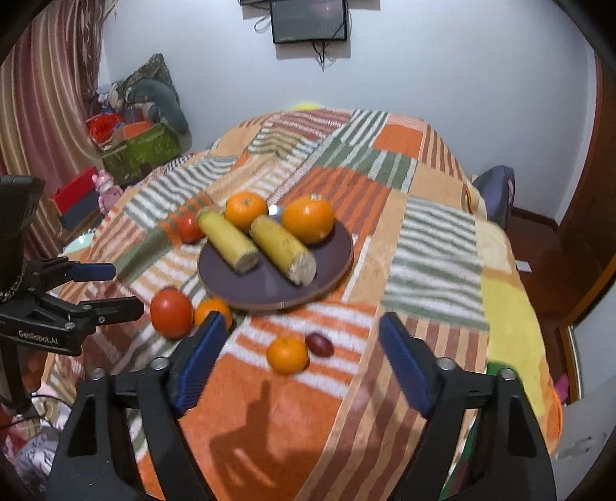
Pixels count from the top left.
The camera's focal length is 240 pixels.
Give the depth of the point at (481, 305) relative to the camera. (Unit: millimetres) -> 213 mm.
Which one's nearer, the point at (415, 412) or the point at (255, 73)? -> The point at (415, 412).
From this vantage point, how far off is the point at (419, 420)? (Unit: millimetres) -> 148 mm.
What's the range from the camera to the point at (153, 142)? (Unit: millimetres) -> 1212 mm.
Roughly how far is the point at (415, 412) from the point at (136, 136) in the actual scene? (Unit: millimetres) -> 1685 mm.
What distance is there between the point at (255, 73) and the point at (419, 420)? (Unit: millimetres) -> 1562 mm.
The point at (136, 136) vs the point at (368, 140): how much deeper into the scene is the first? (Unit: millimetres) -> 555 mm.
